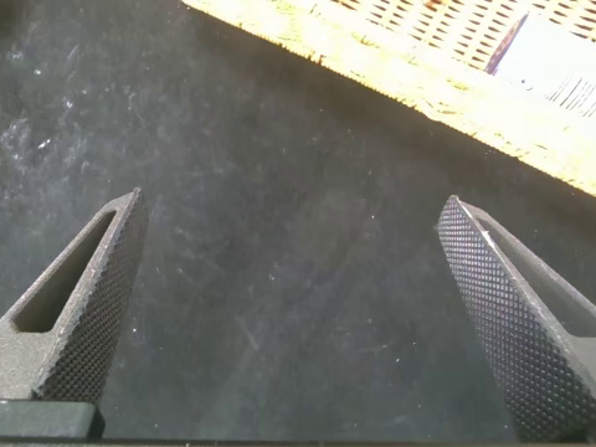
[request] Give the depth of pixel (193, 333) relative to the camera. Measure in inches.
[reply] 10.8 in
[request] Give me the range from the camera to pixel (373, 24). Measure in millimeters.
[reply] 205 mm
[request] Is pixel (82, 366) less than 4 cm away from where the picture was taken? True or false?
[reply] false
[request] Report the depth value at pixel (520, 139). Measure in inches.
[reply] 9.3 in
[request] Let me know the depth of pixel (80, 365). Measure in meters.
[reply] 0.078 m
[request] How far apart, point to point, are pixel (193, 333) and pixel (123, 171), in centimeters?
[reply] 12.8 cm
